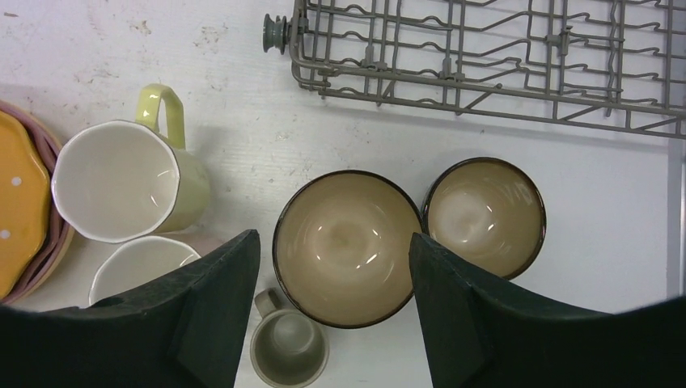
Which is closer to the tips of the gripper's fingers, the small grey-olive cup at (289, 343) or the brown bowl at (349, 222)?

The brown bowl.

Does the distance from the fingertips to the rack at (382, 52), in a straight line, come to more than 17 in? Reply YES or NO.

NO.

